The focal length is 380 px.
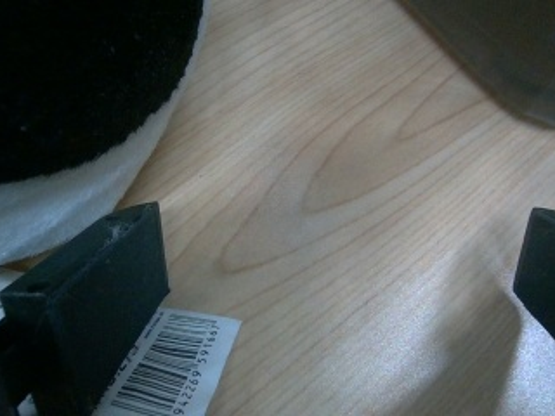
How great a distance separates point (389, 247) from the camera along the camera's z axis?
0.333ft

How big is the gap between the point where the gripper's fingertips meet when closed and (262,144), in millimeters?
36

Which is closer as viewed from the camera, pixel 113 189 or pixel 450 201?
pixel 113 189

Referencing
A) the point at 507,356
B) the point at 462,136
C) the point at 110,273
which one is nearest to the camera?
the point at 110,273

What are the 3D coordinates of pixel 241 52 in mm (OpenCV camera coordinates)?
(-12, -55, 135)

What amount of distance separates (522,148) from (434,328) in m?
0.067

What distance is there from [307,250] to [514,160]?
0.072m

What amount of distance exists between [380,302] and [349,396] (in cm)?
2.4

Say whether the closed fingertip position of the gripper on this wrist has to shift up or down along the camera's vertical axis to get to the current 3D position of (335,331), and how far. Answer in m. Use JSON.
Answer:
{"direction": "down", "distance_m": 0.023}

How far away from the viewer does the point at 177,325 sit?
0.092 m

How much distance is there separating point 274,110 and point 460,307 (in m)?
0.081

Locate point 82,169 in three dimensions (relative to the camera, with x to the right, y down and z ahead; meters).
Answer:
(-0.036, -0.007, 0.072)

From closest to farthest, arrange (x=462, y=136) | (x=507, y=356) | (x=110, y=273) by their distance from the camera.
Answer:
(x=110, y=273) < (x=507, y=356) < (x=462, y=136)

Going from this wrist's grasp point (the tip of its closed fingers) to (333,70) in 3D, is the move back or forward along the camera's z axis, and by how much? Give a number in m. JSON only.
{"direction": "forward", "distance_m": 0.018}

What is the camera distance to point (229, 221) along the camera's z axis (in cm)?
10.6

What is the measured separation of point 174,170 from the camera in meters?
0.114

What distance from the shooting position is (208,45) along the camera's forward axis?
0.137m

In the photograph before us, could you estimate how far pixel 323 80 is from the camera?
0.128 metres

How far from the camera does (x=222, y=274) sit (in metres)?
0.100

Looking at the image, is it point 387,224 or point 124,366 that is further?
point 387,224

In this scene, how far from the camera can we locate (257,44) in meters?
0.137

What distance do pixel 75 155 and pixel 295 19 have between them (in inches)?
4.27

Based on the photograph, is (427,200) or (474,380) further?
(427,200)

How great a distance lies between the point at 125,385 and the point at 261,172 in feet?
0.209

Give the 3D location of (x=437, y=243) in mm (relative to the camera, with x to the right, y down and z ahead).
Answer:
(45, 10, 101)

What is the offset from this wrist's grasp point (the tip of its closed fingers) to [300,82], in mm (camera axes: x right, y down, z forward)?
(-10, -51, 16)

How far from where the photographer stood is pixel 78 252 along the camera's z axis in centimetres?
6.4
